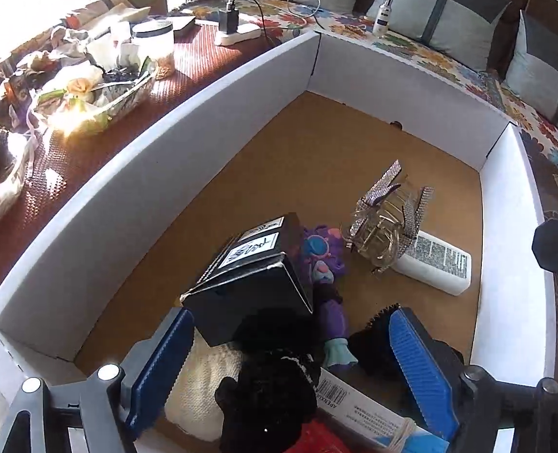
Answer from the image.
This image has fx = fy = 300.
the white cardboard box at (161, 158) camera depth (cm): 19.7
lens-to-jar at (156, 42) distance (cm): 47.0
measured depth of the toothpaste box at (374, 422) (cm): 14.3
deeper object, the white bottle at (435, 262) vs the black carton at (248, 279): white bottle
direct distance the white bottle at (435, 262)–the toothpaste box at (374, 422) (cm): 15.7
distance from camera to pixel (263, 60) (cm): 26.6
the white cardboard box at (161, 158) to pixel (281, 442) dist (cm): 19.2
